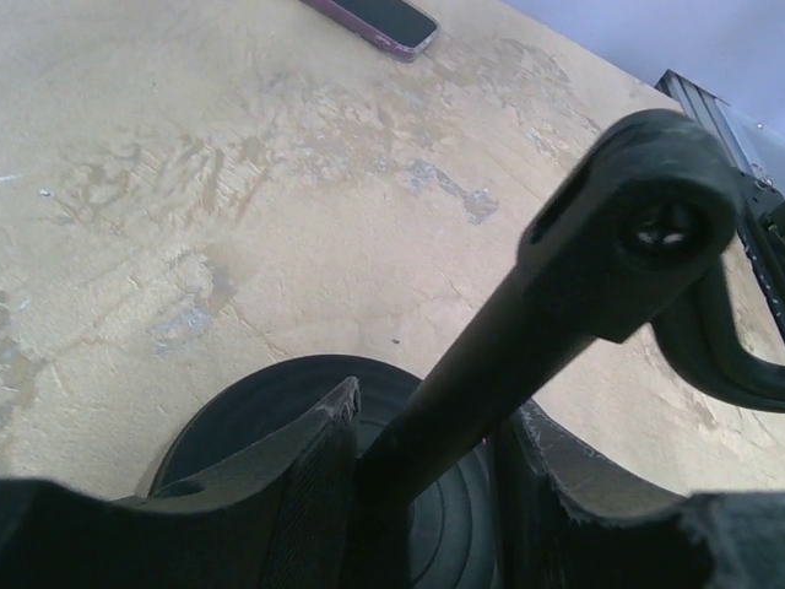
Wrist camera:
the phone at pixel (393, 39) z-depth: 36.4 centimetres
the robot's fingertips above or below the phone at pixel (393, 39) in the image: below
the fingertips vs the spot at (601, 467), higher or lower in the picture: higher
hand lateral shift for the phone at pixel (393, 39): 3.9 centimetres to the left
